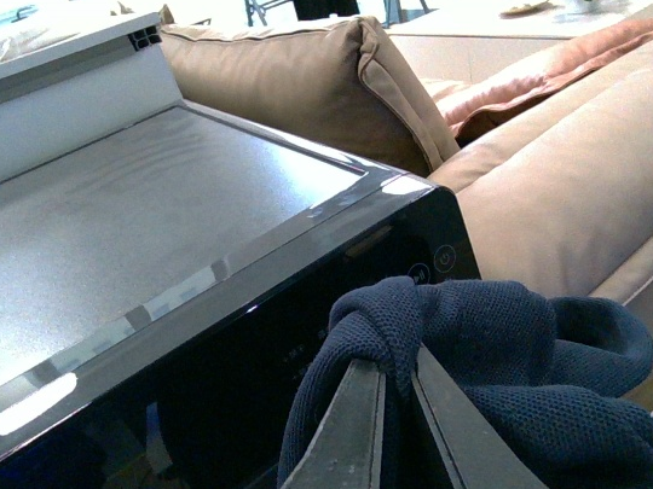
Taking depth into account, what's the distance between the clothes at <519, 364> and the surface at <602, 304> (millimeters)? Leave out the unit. 48
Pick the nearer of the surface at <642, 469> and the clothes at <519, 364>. surface at <642, 469>
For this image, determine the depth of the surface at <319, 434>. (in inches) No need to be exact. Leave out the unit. 3
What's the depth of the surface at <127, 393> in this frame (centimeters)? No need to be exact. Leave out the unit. 22
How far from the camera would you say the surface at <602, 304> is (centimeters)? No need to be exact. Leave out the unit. 14
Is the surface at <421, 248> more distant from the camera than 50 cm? no
